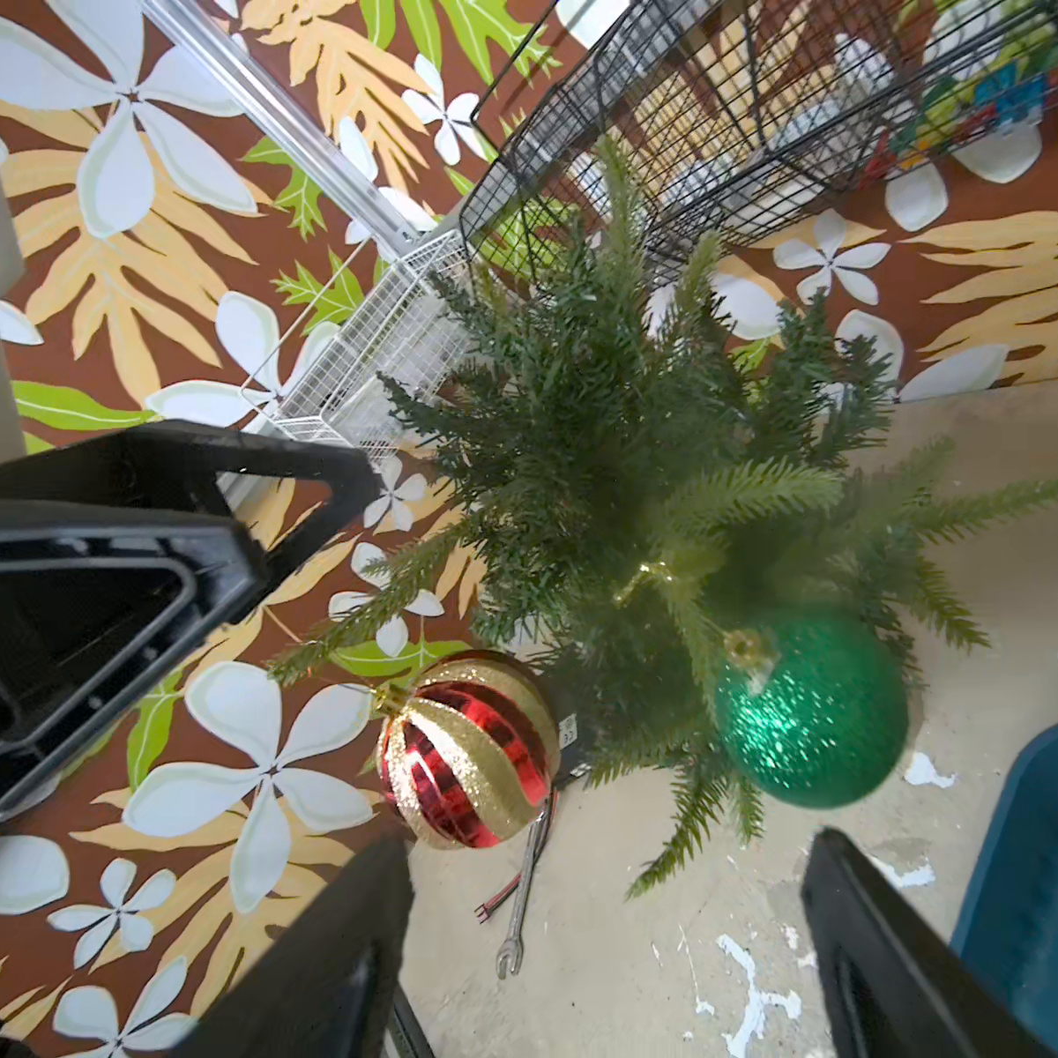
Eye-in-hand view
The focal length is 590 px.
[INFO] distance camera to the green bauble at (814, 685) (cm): 16.7
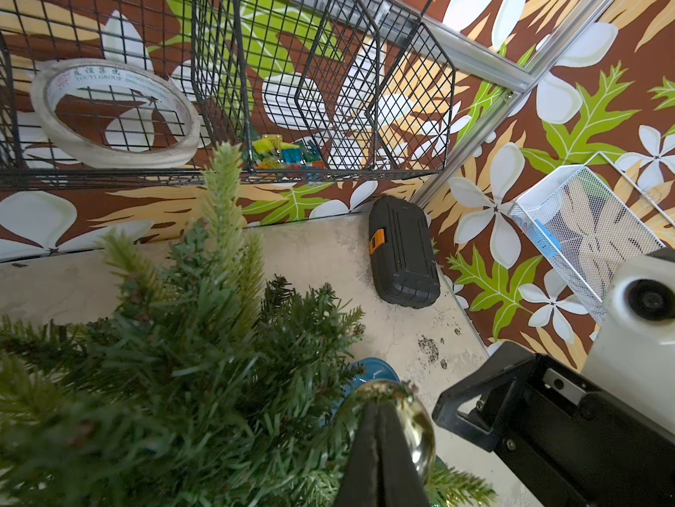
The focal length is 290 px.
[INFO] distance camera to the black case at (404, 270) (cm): 59.7
